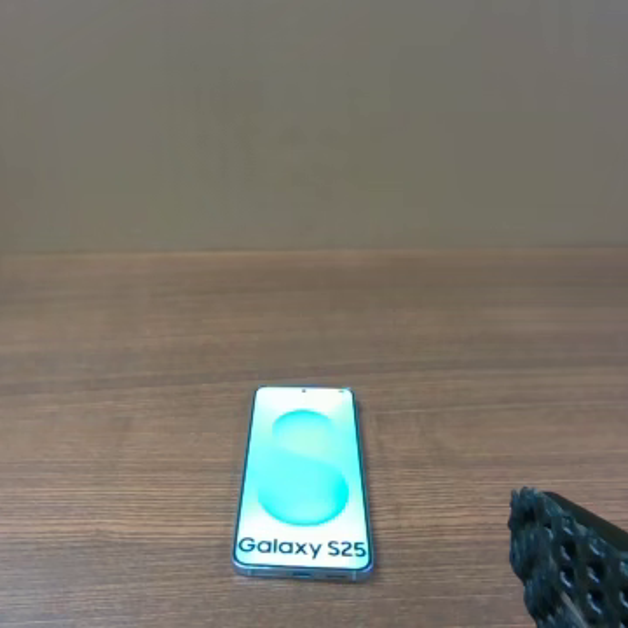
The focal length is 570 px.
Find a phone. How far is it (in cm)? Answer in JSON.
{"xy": [302, 522], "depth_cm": 29.6}
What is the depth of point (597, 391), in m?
0.401
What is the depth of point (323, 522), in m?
0.296
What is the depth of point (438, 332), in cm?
47.1
